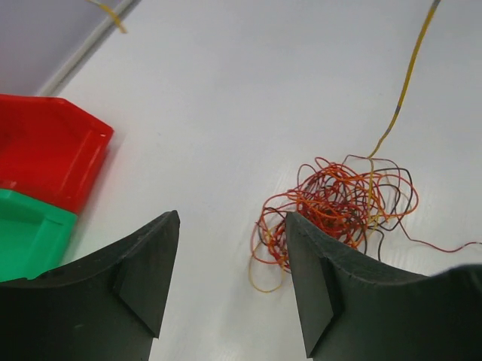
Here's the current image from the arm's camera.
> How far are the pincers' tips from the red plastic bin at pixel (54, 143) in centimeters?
36.6cm
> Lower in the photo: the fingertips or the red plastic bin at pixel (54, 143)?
the fingertips
